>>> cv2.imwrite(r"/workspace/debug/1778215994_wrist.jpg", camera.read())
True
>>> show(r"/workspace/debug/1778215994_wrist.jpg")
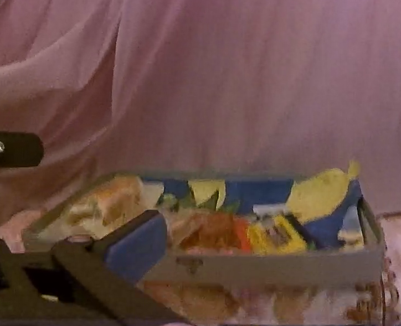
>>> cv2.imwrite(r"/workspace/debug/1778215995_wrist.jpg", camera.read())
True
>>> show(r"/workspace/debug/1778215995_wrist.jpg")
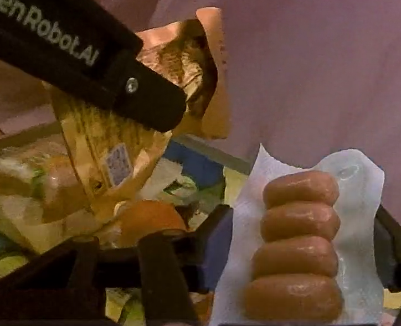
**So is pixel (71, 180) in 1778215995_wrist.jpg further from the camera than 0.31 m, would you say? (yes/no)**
No.

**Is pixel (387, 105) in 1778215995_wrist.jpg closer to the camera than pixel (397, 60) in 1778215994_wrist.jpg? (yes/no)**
Yes.

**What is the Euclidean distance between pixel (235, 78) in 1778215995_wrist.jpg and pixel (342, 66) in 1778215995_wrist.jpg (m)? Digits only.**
0.116

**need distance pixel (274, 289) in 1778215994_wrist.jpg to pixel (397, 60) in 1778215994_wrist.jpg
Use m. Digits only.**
0.416

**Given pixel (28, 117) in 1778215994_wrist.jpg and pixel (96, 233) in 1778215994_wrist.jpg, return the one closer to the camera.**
pixel (96, 233) in 1778215994_wrist.jpg

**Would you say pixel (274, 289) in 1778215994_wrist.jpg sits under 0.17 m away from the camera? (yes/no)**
No.

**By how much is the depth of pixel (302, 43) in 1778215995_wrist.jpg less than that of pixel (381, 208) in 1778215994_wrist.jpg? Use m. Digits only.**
0.210

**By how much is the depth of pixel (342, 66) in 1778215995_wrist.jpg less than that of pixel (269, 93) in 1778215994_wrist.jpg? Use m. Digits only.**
0.219

